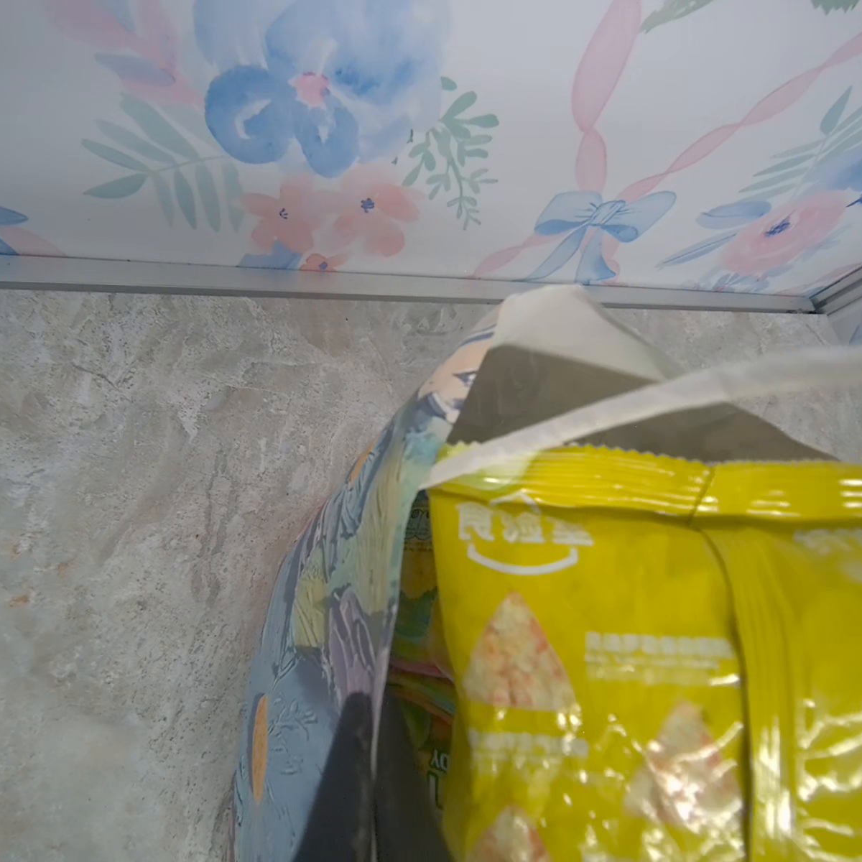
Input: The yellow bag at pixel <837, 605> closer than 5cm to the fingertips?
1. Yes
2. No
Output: 2
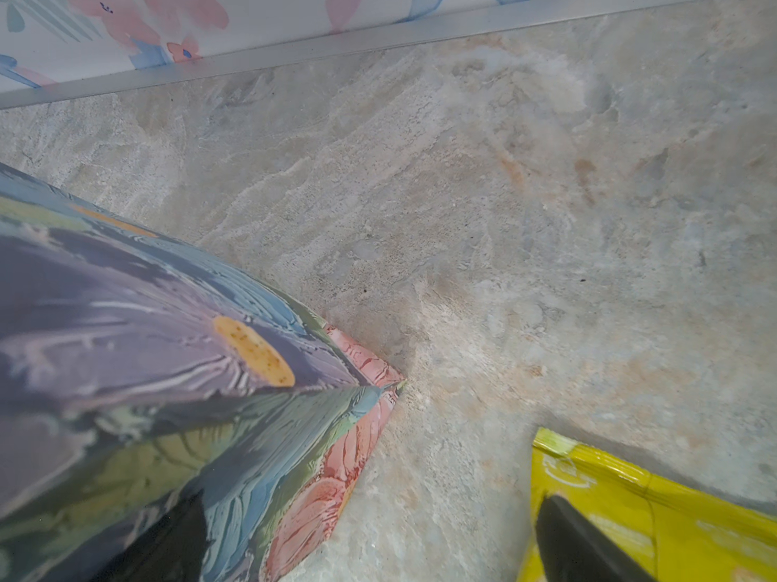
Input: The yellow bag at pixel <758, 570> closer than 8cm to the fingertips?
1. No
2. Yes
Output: 1
